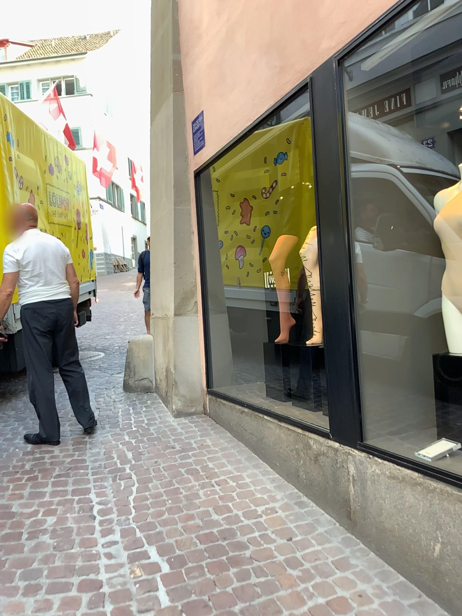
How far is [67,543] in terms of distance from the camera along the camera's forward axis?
2389 millimetres

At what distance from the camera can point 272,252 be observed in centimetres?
360

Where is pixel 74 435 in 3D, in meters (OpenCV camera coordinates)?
(-1.15, 0.94, 3.74)

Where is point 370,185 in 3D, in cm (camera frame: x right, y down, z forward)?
(66, -58, 244)

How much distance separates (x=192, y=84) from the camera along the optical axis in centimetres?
407

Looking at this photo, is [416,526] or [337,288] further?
[337,288]

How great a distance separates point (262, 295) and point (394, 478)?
7.63 ft

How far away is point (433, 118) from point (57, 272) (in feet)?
8.43

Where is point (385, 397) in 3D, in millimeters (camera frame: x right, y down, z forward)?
(725, 430, 2430)

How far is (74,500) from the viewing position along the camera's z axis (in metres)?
2.79

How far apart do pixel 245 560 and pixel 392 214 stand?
1731 millimetres

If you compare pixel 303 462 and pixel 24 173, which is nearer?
pixel 303 462

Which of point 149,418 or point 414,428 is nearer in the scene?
point 414,428

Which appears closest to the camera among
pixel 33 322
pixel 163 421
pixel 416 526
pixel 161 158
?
pixel 416 526

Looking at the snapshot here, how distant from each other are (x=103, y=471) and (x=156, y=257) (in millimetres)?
1985

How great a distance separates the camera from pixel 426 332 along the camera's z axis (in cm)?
259

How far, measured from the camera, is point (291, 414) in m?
3.01

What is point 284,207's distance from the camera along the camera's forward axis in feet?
13.0

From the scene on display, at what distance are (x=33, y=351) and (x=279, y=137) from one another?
7.41ft

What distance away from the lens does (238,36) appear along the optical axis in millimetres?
3268

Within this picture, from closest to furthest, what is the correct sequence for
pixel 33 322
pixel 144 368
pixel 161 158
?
pixel 33 322, pixel 161 158, pixel 144 368

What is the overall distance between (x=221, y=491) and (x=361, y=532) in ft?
2.72

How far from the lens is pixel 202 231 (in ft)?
13.9
